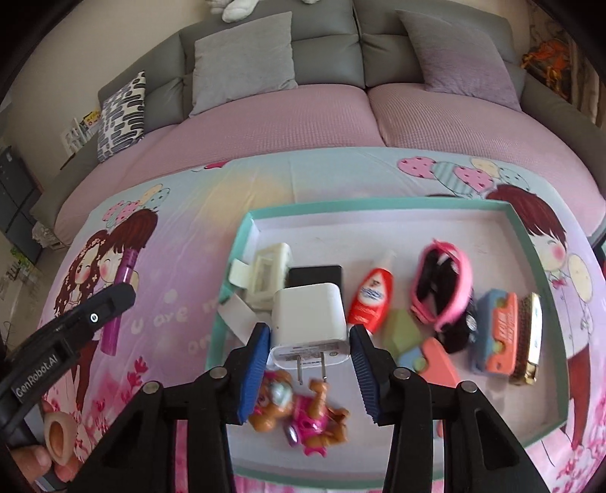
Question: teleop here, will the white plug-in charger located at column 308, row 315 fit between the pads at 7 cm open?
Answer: yes

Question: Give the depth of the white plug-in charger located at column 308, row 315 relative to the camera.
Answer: 5 in

